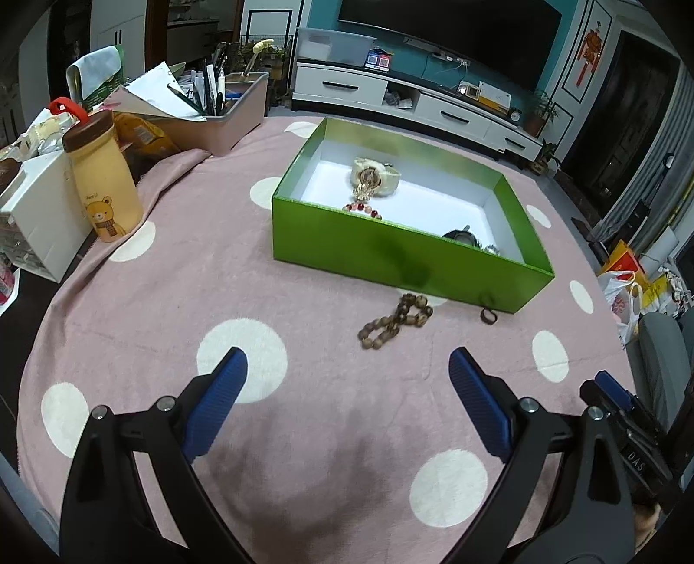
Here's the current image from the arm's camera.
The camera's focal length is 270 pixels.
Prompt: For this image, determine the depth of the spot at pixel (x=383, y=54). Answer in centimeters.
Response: 132.9 centimeters

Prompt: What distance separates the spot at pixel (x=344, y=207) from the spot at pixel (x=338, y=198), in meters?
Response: 0.026 meters

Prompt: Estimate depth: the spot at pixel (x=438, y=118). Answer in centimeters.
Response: 159.8 centimeters

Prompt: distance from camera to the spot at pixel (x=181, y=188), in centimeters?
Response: 28.5 centimeters

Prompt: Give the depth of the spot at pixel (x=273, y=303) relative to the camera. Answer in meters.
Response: 0.220 meters

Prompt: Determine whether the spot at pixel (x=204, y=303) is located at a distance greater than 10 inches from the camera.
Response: nope

